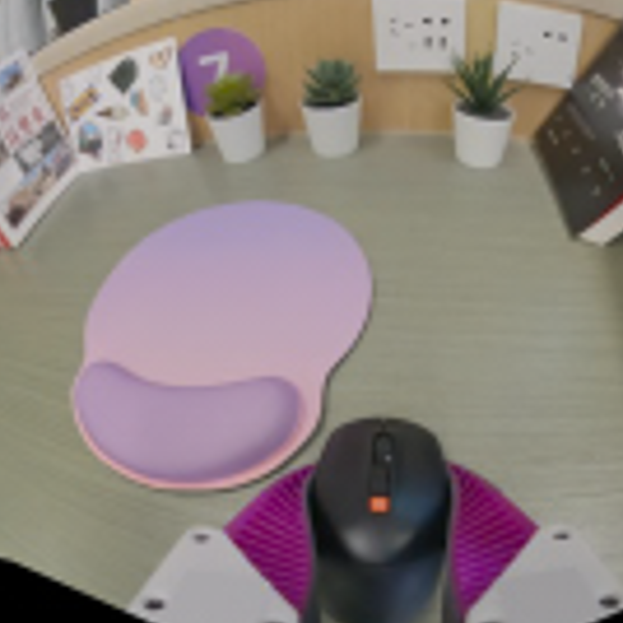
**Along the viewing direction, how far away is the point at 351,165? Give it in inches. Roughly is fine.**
15

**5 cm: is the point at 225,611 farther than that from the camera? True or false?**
True.

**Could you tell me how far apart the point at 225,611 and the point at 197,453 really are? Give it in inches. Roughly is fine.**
6

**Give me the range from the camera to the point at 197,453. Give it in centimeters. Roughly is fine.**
21

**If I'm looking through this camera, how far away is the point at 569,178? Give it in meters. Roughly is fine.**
0.30

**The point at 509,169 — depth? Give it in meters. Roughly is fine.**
0.35

